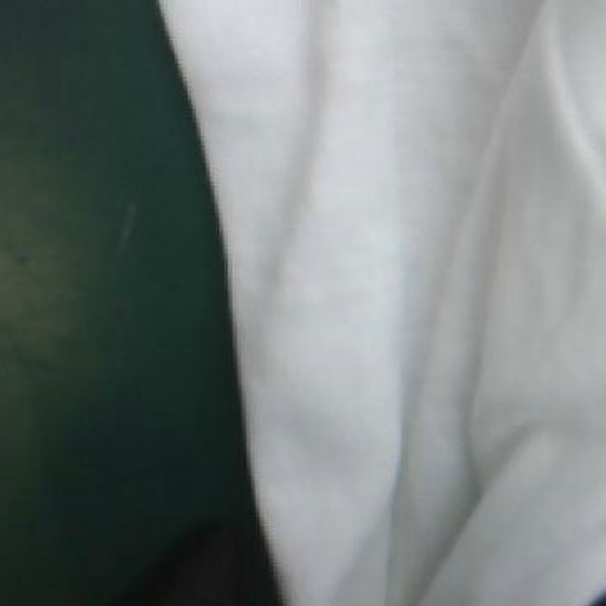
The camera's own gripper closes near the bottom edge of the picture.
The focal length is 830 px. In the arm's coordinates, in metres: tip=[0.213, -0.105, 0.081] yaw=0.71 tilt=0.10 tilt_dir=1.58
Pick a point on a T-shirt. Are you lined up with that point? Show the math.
T-shirt: pixel (410, 503)
Spot straight below the gripper: (414, 577)
Offset right in the image ≈ -0.001 m
Offset up in the image ≈ 0.011 m
Image right, in the arm's axes = (cos(yaw), sin(yaw)) = (cos(0.71), sin(0.71)) = (0.758, 0.652)
Image up, in the arm's axes = (-sin(yaw), cos(yaw)) = (-0.652, 0.758)
Move = offset right · image right + offset up · image up = -0.001 · (0.758, 0.652) + 0.011 · (-0.652, 0.758) = (-0.008, 0.008) m
Goal = tip + move = (0.213, -0.105) + (-0.008, 0.008) = (0.205, -0.097) m
Distance to move = √((-0.008)² + 0.008²) = 0.011 m
Lined up (within 0.02 m)? 0.011 < 0.02, so yes
